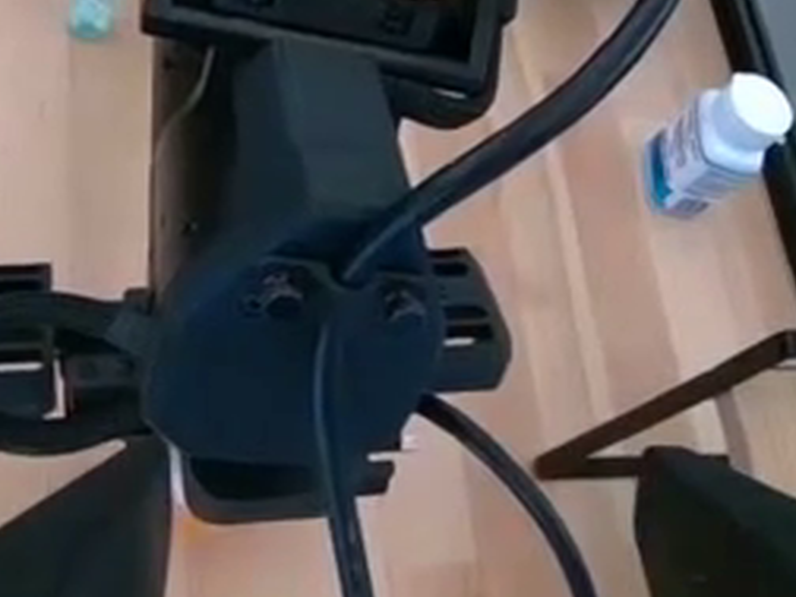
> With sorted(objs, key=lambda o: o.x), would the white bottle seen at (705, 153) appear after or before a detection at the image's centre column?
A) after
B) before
A)
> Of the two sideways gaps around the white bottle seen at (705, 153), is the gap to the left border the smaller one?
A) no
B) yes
A)
